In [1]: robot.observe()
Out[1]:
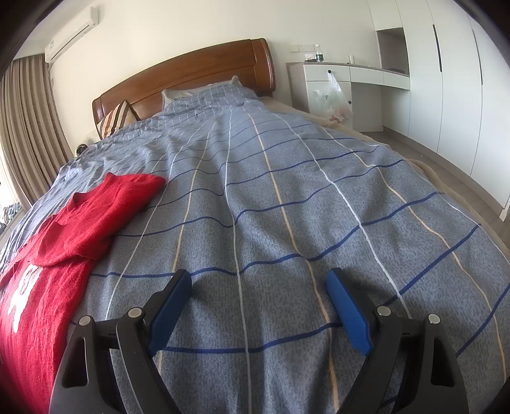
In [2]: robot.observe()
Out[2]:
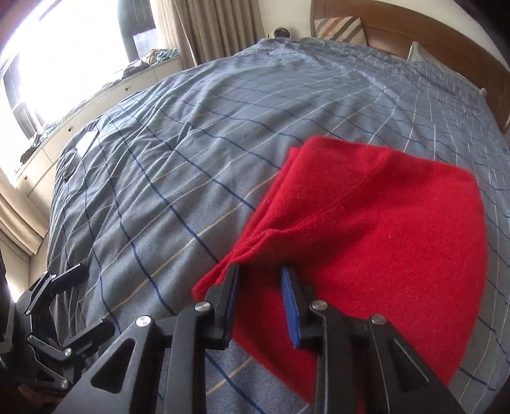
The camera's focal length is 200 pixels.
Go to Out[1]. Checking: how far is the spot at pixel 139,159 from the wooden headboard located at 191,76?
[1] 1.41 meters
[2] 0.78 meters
[1] 1.41 meters
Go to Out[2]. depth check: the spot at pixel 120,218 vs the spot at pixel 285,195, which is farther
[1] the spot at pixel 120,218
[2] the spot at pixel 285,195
[1] the spot at pixel 120,218
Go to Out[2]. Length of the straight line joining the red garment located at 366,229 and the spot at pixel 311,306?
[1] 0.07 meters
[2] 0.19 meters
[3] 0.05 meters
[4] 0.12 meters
[1] 0.07 meters
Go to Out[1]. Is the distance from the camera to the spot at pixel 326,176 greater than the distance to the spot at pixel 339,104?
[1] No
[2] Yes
[1] No
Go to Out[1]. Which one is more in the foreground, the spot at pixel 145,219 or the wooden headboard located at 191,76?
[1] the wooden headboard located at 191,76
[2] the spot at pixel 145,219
[2] the spot at pixel 145,219
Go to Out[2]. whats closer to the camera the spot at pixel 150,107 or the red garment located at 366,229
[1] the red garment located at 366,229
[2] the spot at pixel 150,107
[1] the red garment located at 366,229
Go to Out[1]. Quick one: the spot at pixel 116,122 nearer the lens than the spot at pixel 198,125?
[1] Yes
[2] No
[2] No
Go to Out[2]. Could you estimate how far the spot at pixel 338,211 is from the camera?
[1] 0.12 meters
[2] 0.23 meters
[1] 0.12 meters
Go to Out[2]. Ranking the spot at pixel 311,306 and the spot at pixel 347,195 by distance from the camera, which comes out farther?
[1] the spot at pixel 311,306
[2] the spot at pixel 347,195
[2] the spot at pixel 347,195
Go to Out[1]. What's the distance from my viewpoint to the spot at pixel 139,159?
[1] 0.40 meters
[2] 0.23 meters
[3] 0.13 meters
[1] 0.40 meters
